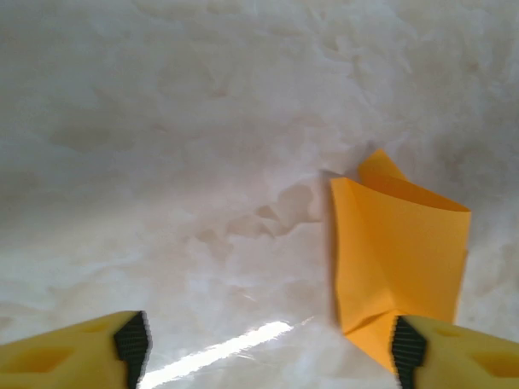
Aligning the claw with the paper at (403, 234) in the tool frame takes 7.9 cm right and 3.0 cm down.
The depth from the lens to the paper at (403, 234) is 20.0 cm.
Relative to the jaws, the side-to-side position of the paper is 7.9 cm right.
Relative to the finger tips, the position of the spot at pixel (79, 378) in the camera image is lower.
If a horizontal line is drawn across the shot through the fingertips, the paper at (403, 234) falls above it.
